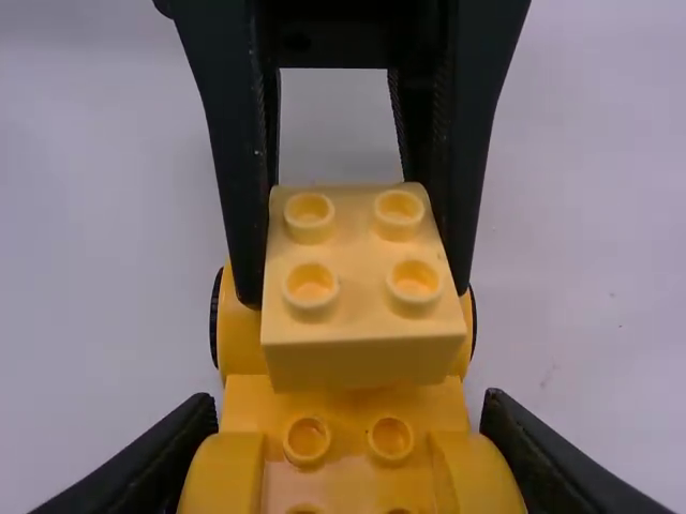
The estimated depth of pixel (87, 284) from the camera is 5.0 inches.
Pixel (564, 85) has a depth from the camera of 8.8 inches.
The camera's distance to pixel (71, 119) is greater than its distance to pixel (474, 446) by 4.2 inches.
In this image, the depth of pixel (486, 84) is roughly 2.8 inches.
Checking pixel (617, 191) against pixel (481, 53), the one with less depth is pixel (481, 53).
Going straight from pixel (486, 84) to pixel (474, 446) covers 2.5 inches.
